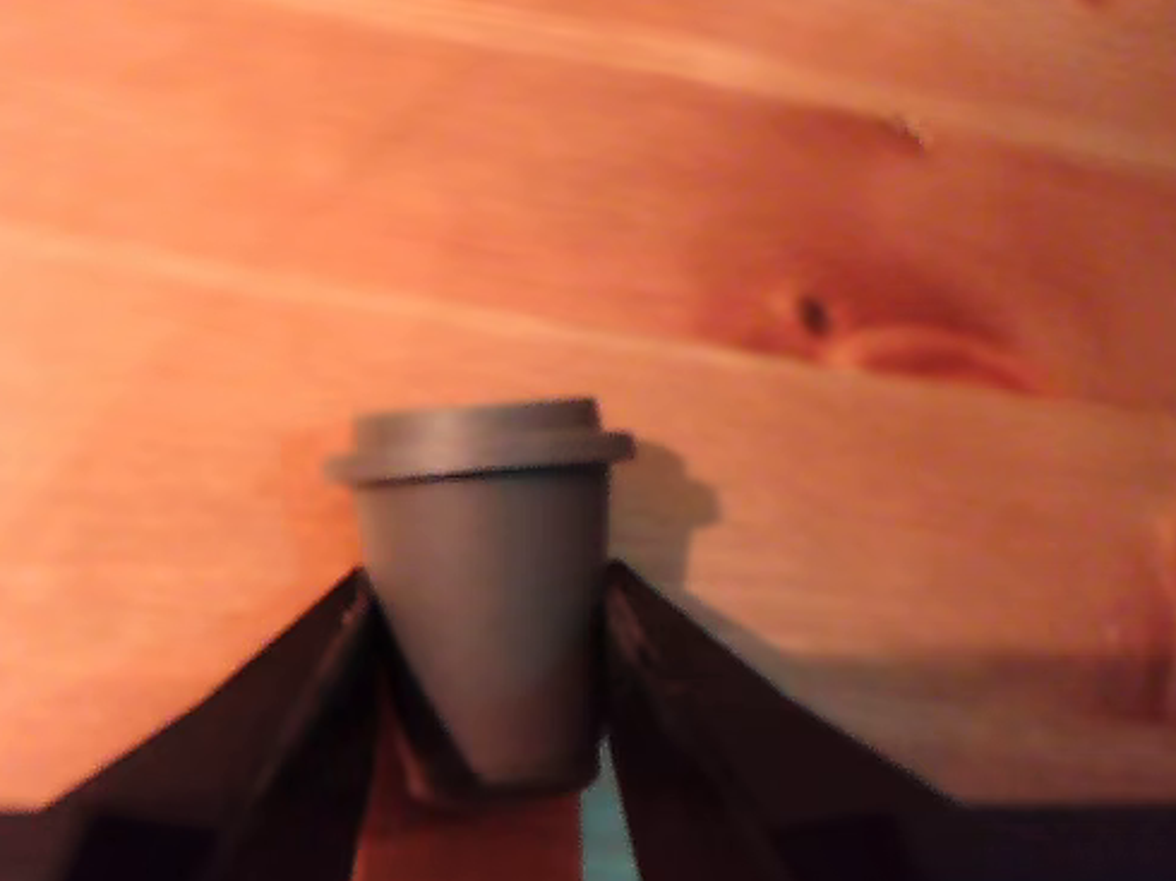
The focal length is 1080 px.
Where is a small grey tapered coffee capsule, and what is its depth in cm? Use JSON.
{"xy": [478, 500], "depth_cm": 11.2}
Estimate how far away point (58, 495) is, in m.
0.137
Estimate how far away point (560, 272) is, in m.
0.160
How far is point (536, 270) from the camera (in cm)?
16.0
